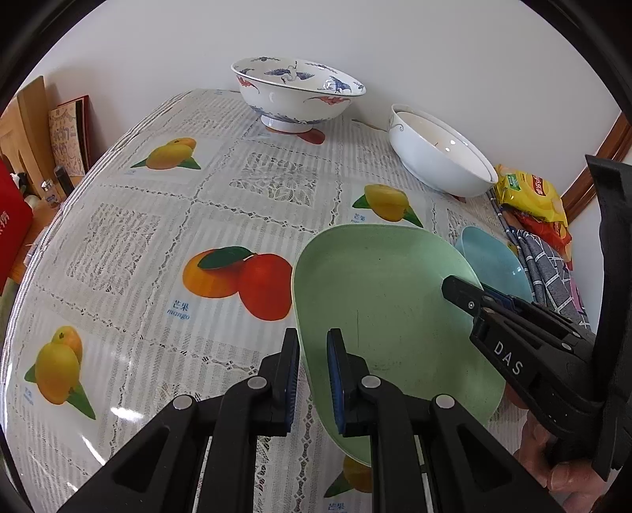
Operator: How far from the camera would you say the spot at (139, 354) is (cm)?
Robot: 12.3
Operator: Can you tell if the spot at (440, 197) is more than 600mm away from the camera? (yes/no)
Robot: No
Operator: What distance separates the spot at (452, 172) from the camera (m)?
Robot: 0.242
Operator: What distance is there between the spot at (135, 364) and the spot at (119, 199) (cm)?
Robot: 15.7
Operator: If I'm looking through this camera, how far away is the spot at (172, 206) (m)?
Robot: 0.182
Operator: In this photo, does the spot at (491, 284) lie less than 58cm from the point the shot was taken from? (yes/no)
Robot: Yes
